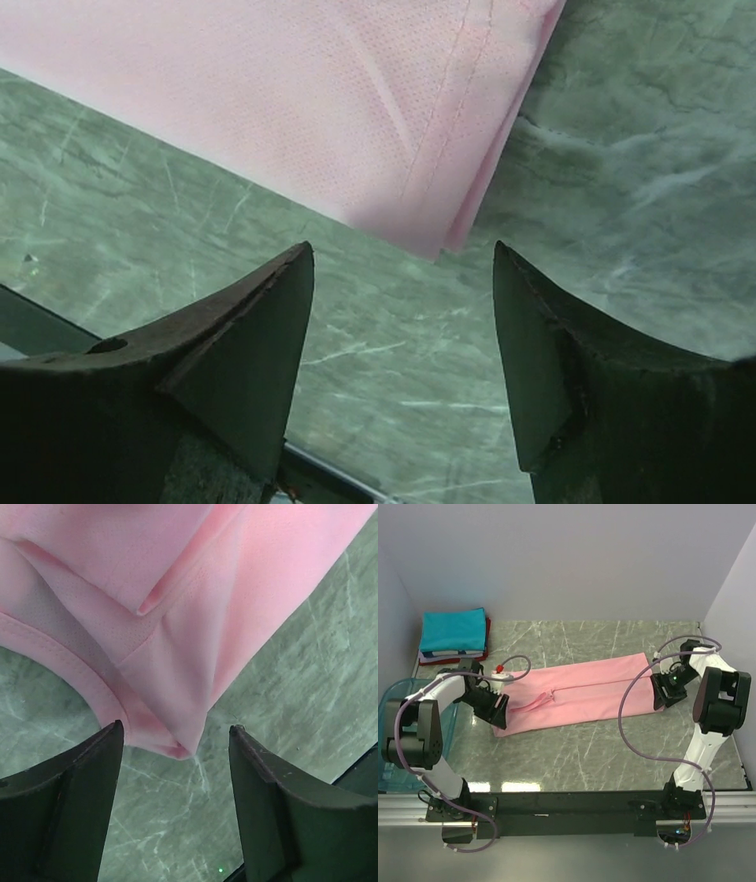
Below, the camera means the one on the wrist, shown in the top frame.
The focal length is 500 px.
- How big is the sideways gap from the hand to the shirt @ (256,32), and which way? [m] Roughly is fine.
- 0.04 m left
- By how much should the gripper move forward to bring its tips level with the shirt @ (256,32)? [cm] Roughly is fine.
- approximately 4 cm
